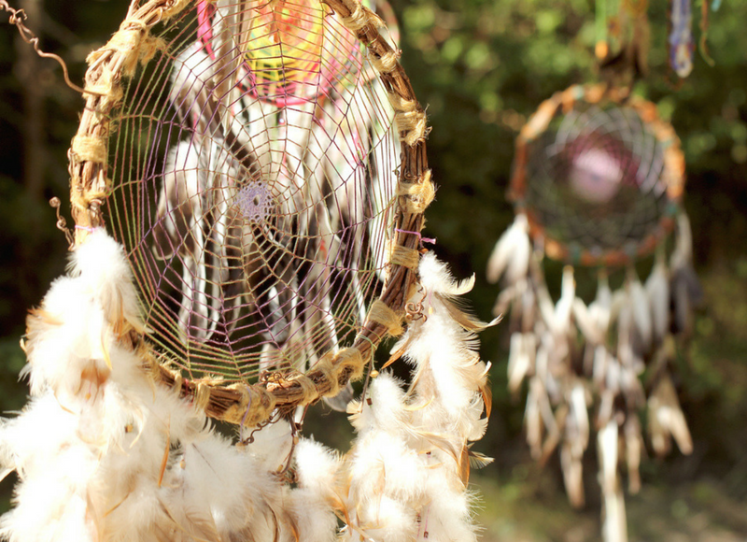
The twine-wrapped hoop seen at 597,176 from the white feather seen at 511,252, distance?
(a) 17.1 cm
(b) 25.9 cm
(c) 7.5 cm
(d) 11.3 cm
a
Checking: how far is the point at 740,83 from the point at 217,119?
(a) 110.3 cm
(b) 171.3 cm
a
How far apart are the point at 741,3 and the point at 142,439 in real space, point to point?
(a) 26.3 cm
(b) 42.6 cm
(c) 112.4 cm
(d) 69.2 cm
c
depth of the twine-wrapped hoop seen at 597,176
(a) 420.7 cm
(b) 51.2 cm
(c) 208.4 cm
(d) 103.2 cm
d
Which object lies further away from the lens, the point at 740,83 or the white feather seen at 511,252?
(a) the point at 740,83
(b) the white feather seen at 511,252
a
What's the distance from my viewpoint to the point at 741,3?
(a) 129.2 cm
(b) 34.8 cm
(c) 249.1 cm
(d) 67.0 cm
a
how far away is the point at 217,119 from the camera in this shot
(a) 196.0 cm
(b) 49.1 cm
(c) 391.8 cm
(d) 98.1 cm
b
